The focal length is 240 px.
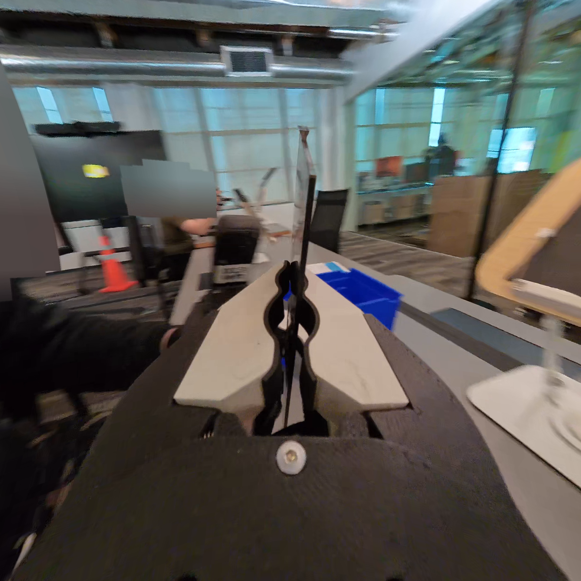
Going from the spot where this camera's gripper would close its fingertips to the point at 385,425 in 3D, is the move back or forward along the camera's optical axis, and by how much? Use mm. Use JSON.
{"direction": "back", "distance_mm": 93}

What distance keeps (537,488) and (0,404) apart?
66.0cm

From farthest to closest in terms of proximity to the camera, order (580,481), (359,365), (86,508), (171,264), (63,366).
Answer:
(171,264) > (63,366) > (580,481) > (359,365) > (86,508)

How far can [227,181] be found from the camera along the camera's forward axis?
489.2 cm

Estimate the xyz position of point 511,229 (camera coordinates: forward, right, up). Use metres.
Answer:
(0.357, 0.323, 0.090)

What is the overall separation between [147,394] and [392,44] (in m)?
4.894

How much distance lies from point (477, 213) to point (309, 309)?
3.601 metres

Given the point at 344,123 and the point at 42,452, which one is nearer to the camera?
the point at 42,452

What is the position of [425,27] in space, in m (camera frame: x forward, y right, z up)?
(2.849, 1.576, 3.068)

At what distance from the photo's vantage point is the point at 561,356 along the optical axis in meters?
0.417

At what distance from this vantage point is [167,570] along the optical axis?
0.121 ft

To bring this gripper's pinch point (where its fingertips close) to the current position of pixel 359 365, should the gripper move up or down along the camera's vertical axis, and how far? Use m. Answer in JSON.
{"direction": "down", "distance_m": 0.038}

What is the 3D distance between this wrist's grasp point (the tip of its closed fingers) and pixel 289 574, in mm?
129

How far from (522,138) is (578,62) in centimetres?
85.1

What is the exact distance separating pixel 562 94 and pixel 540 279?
5187 millimetres

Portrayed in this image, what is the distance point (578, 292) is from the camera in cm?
25.7

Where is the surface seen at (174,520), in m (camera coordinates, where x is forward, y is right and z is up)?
(0.041, -0.020, -0.039)

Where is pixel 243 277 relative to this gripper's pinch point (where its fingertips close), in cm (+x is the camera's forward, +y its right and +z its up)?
(12.3, -5.4, 0.0)

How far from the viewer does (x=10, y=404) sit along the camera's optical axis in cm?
34.2

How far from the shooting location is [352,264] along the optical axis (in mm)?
1062

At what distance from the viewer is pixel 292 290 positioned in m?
0.126

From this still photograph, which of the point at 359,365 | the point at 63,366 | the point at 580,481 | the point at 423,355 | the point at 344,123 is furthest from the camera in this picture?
the point at 344,123

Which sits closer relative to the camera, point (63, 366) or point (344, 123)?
point (63, 366)

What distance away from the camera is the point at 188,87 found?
4.222m

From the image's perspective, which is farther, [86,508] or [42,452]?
[42,452]

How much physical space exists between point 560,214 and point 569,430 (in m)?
0.268

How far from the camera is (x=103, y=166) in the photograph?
119.32 inches
